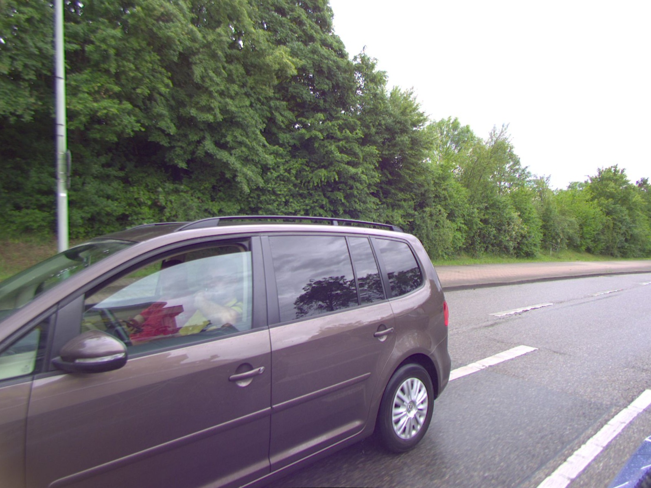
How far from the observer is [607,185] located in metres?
41.7

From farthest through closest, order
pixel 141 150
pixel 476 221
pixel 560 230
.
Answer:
1. pixel 560 230
2. pixel 476 221
3. pixel 141 150

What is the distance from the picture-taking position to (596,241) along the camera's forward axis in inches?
1520

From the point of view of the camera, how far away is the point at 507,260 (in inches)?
970

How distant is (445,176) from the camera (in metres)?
23.9

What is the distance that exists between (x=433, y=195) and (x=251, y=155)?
12.5 m

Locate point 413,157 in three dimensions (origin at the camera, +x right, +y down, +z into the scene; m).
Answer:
(5.23, -4.92, 23.78)

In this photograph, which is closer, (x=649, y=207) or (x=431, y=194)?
(x=431, y=194)

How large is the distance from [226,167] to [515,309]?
10.8 meters

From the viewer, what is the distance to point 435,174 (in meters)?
24.7

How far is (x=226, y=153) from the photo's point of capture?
581 inches

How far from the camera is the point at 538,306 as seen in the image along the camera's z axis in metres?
9.51

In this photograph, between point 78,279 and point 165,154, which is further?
point 165,154

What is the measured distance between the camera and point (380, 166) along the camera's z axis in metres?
21.0

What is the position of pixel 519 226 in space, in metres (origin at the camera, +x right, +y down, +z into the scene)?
(13.76, -1.19, 28.31)

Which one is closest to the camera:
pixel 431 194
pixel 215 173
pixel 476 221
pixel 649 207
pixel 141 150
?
pixel 215 173

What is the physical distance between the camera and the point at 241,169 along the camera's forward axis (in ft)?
49.0

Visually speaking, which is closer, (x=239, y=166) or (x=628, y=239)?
(x=239, y=166)

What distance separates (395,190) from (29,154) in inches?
609

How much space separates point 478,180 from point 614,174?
23.5 metres

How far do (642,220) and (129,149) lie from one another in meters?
54.8

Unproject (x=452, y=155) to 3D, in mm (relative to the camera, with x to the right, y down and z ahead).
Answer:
(8691, -5793, 27380)

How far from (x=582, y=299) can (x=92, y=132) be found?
14.0m
